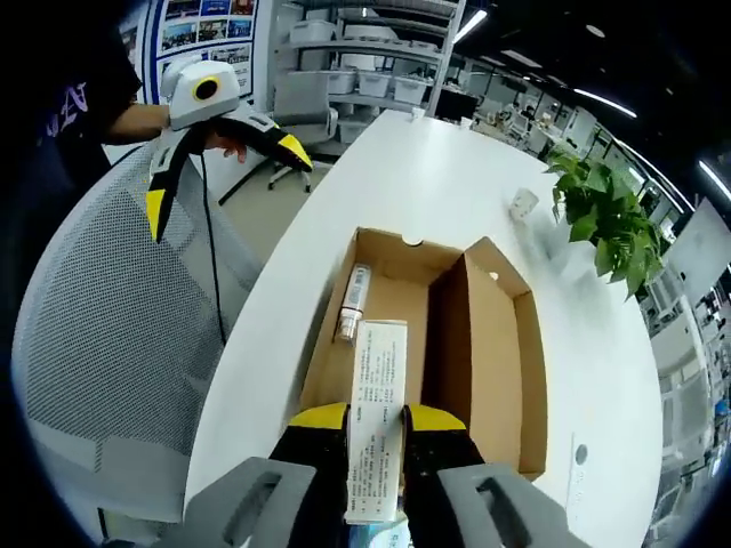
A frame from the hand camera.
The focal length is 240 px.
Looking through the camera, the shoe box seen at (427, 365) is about 31 centimeters away.
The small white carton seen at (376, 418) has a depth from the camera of 11 centimeters.
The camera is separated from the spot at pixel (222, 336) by 30 centimeters.
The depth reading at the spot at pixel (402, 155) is 69 centimeters.
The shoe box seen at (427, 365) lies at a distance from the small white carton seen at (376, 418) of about 21 centimeters.
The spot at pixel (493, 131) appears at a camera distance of 405 centimeters.
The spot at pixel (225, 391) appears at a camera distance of 25 centimeters.
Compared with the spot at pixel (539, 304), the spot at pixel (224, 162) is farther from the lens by 101 centimeters.
